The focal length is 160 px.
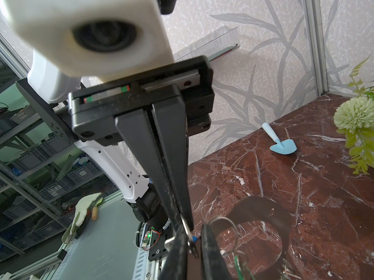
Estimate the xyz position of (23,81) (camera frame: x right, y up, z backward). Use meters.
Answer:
(-0.275, 0.092, -0.276)

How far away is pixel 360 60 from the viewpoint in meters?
0.496

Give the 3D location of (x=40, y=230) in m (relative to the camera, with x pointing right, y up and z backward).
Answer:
(-2.163, -1.249, -2.392)

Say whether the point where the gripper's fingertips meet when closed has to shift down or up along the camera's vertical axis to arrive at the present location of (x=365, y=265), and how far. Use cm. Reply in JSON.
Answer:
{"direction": "down", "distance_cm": 13.3}

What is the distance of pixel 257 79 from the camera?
2.194 ft

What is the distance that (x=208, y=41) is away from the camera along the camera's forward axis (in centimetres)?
56.4

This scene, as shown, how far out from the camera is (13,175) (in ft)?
6.873

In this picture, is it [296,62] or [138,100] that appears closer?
[138,100]

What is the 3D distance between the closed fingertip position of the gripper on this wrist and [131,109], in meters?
0.078

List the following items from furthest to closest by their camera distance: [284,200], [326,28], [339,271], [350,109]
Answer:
[326,28], [284,200], [350,109], [339,271]

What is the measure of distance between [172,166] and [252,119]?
0.717 m

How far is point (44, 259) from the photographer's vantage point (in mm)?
655

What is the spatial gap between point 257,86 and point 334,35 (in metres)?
0.287

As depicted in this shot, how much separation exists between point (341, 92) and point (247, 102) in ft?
1.141

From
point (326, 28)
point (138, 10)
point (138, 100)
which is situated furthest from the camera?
point (326, 28)

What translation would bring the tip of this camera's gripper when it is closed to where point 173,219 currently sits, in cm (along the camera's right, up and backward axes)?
(-1.0, 0.6, -0.3)

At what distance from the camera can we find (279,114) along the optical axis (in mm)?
729

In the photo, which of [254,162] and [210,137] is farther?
[210,137]

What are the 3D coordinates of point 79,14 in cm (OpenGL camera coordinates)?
(-2.3, 2.6, -3.6)

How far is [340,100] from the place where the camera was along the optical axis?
1.813ft

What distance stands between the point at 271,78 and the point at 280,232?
57.4cm

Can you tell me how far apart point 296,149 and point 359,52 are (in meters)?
0.372

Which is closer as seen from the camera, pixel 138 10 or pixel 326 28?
pixel 138 10

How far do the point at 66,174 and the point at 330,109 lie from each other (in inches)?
104.43

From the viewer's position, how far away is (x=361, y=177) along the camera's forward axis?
33.2 cm

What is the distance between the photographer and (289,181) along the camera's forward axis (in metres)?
0.410

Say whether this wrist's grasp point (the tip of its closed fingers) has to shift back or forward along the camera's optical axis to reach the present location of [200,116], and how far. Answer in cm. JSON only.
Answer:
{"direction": "forward", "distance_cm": 5.3}
